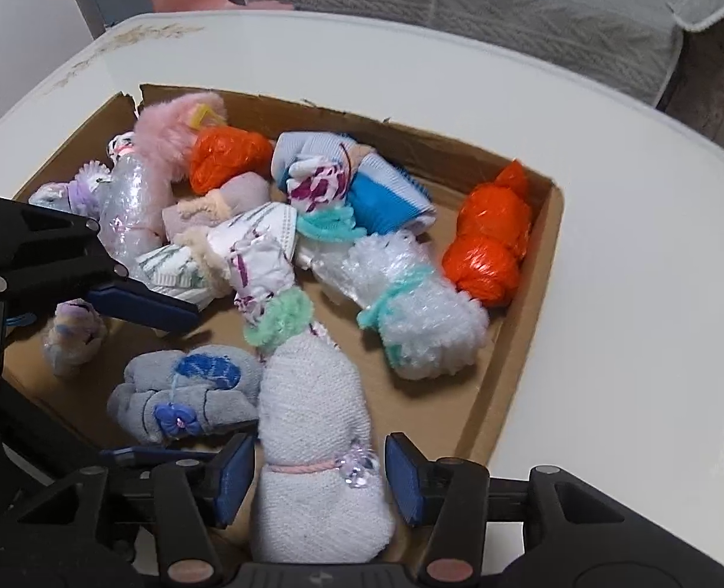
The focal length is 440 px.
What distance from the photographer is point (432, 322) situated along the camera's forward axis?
0.507 feet

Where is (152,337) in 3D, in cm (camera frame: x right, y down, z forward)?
(-10.4, 2.0, 19.9)

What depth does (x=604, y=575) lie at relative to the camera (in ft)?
0.154

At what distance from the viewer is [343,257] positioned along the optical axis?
7.07 inches

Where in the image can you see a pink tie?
(303,469)

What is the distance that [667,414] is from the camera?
16.8cm

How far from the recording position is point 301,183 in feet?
0.621

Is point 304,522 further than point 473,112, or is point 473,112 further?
point 473,112

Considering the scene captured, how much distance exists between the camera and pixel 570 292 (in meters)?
0.216

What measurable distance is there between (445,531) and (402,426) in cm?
10.9

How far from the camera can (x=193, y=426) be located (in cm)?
15.3

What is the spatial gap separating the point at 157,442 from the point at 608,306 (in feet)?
0.746

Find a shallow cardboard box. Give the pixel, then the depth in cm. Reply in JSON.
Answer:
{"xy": [512, 375], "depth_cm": 14.9}

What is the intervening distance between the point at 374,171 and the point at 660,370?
0.567ft

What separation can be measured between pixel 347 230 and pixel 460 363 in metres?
0.072

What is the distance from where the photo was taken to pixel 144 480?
0.262 ft

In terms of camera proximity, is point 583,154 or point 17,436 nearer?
point 17,436

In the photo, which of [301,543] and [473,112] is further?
[473,112]

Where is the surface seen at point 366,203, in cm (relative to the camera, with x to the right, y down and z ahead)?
(0.2, -4.1, 19.3)
